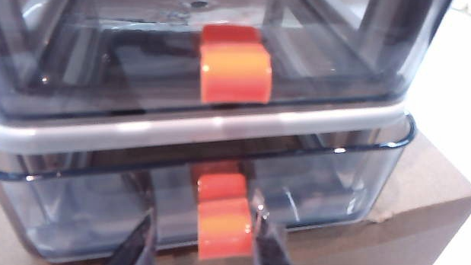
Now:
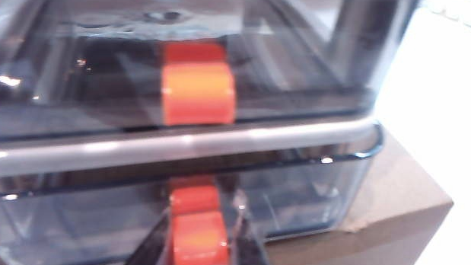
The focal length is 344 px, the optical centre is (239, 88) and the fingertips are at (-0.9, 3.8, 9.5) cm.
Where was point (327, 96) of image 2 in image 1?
[357, 81]
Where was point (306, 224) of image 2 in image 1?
[330, 214]
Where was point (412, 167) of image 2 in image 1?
[438, 160]
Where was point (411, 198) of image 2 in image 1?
[437, 190]
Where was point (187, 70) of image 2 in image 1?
[224, 49]
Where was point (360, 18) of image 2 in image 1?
out of view
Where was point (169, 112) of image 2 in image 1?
[206, 90]
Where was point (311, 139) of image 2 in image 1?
[340, 124]
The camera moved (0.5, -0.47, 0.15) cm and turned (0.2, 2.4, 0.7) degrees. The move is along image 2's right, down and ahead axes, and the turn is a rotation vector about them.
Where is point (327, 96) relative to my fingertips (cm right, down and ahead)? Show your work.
In image 1: (357, 81)
Lens distortion: small
Corrected for the turn = (357, 81) rotated by (-0.2, -2.4, -0.7) degrees = (341, 81)
Disparity in y = 81 - 96 = -15 px
Pixels from centre = 81 - 88 = -7 px
Depth = (focal length × move down - pixels from centre × move ahead) / disparity = (344 × (-0.47) - (-7) × 0.15) / (-15) = (-161.68 - (-1.05)) / (-15) = -160.63 / (-15) = 10.7 cm
Right of the camera = (x - centre x) × depth / focal length = (327 - 239) × 10.7 / 344 = 2.7 cm
Down from the camera = (y - centre y) × depth / focal length = (96 - 88) × 10.7 / 344 = 0.2 cm
From the fingertips = (right, down, depth) - fingertips = (2.7, 0.2, 10.7) - (-0.9, 3.8, 9.5) = (3.6, -3.6, 1.2) cm
Between the fingers? no
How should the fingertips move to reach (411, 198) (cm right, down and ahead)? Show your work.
In image 1: (437, 190)
Lens distortion: small
Corrected for the turn = (437, 190) rotated by (-0.2, -2.4, -0.7) degrees = (420, 187)
Disparity in y = 187 - 198 = -11 px
Pixels from centre = 187 - 88 = 99 px
Depth = (focal length × move down - pixels from centre × move ahead) / disparity = (344 × (-0.47) - 99 × 0.15) / (-11) = (-161.68 - 14.85) / (-11) = -176.53 / (-11) = 16.0 cm
Right of the camera = (x - centre x) × depth / focal length = (411 - 239) × 16.0 / 344 = 8.0 cm
Down from the camera = (y - centre y) × depth / focal length = (198 - 88) × 16.0 / 344 = 5.1 cm
From the fingertips = (right, down, depth) - fingertips = (8.0, 5.1, 16.0) - (-0.9, 3.8, 9.5) = (8.9, 1.3, 6.5) cm
Between the fingers? no
